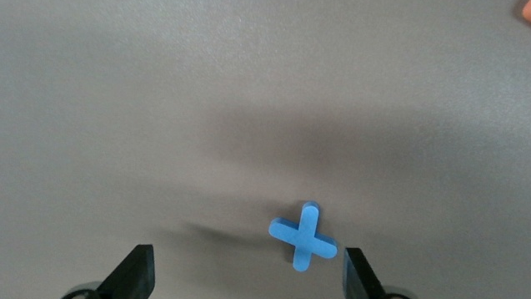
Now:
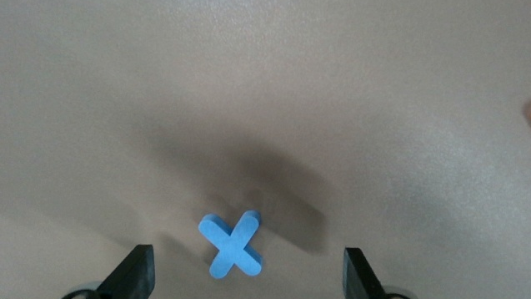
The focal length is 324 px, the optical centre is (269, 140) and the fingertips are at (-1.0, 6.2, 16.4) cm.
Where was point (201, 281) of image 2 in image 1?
[291, 278]
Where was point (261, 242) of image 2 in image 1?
[327, 226]
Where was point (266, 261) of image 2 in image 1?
[339, 241]
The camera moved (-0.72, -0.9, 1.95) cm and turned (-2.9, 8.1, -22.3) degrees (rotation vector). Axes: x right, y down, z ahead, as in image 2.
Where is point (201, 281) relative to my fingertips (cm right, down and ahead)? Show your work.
Same point in image 1: (291, 278)
Lens distortion: small
With the camera's turn undone = (291, 278) rotated by (2.9, -8.1, 22.3) degrees = (196, 250)
Disparity in y = 250 − 281 = -31 px
Pixels from centre = 250 − 140 = 110 px
Depth = (focal length × move down − pixels from centre × move ahead) / disparity = (324 × (-0.9) − 110 × 1.95) / (-31) = (-291.6 − 214.5) / (-31) = -506.1 / (-31) = 16.3 cm
Right of the camera = (x − centre x) × depth / focal length = (201 − 269) × 16.3 / 324 = -3.4 cm
Down from the camera = (y − centre y) × depth / focal length = (281 − 140) × 16.3 / 324 = 7.1 cm
From the fingertips = (right, down, depth) − fingertips = (-3.4, 7.1, 16.3) − (-1.0, 6.2, 16.4) = (-2.4, 0.9, -0.1) cm
If I closed now, would that point be between the fingertips? maybe
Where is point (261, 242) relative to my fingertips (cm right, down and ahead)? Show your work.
Same point in image 1: (327, 226)
Lens distortion: small
With the camera's turn undone = (327, 226) rotated by (2.9, -8.1, 22.3) degrees = (248, 215)
Disparity in y = 215 − 242 = -27 px
Pixels from centre = 215 − 140 = 75 px
Depth = (focal length × move down − pixels from centre × move ahead) / disparity = (324 × (-0.9) − 75 × 1.95) / (-27) = (-291.6 − 146.25) / (-27) = -437.85 / (-27) = 16.2 cm
Right of the camera = (x − centre x) × depth / focal length = (261 − 269) × 16.2 / 324 = -0.4 cm
Down from the camera = (y − centre y) × depth / focal length = (242 − 140) × 16.2 / 324 = 5.1 cm
From the fingertips = (right, down, depth) − fingertips = (-0.4, 5.1, 16.2) − (-1.0, 6.2, 16.4) = (0.6, -1.1, -0.2) cm
If I closed now, would that point be between the fingertips? maybe
